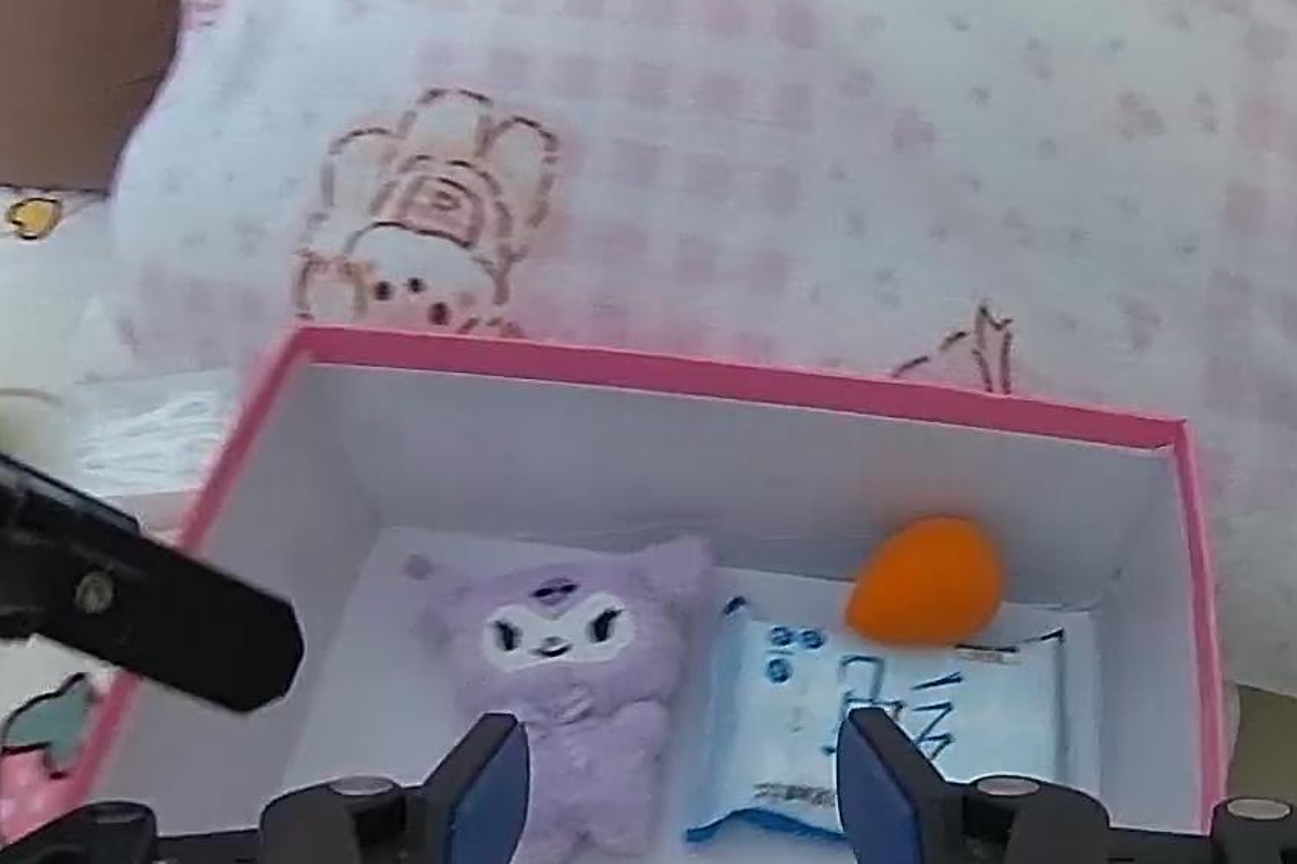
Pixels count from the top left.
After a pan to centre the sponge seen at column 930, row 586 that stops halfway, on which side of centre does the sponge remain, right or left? Right
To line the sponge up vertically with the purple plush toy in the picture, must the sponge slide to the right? No
